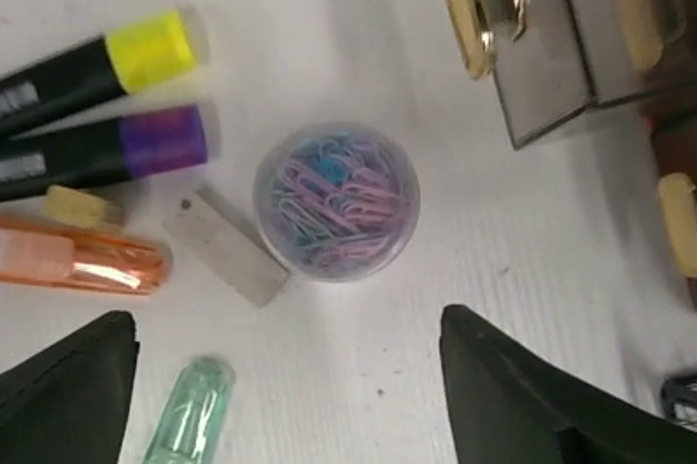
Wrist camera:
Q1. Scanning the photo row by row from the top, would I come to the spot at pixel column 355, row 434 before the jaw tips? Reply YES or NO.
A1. NO.

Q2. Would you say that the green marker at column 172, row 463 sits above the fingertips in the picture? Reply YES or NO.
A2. NO.

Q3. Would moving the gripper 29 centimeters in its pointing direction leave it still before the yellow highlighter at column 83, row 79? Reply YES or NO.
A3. NO

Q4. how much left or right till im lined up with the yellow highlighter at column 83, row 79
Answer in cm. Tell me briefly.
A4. Close to 8.9 centimeters to the left.

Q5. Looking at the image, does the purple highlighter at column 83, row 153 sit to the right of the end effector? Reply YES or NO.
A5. NO

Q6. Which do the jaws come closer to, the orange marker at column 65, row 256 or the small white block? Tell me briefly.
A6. Should be the small white block.

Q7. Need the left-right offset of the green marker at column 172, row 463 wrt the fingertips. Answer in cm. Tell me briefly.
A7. About 5.1 centimeters to the left.

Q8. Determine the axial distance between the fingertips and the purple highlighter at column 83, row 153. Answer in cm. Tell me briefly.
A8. Approximately 12.7 centimeters.

